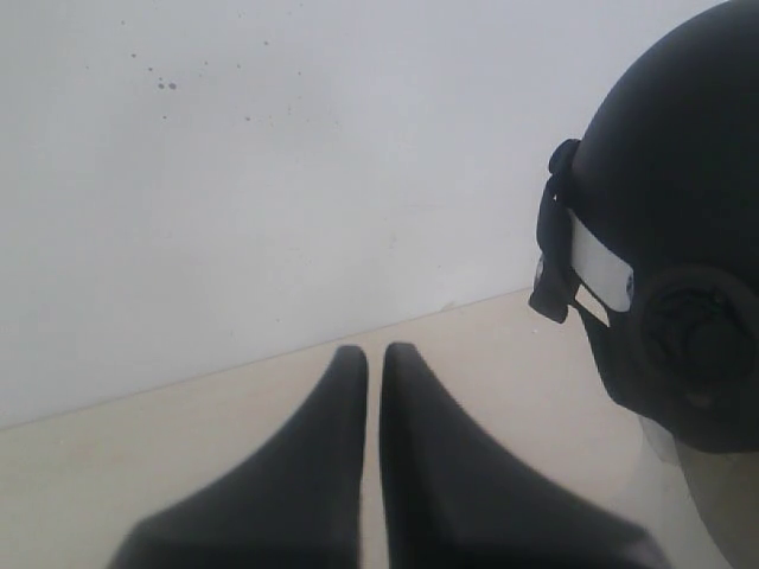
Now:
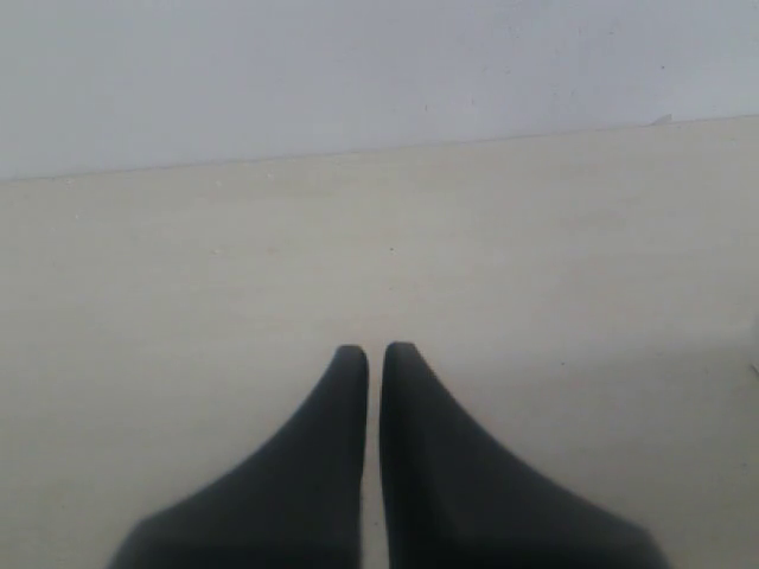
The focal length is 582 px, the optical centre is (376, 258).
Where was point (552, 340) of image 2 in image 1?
out of view
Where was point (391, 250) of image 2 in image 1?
hidden
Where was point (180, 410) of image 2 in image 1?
out of view
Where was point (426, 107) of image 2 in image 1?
[238, 336]
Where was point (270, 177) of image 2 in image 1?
[72, 446]
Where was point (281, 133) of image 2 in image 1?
[81, 389]
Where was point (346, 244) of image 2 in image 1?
hidden
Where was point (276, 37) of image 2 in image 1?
[64, 304]
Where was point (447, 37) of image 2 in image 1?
[249, 276]
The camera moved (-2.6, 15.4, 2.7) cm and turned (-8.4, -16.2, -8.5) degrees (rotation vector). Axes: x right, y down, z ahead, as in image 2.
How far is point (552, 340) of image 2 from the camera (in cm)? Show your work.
Same point in image 1: out of view, so can't triangulate
Estimated depth ≈ 39.7 cm
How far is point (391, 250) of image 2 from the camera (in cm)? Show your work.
Same point in image 1: hidden, so can't triangulate
Estimated depth ≈ 50.8 cm
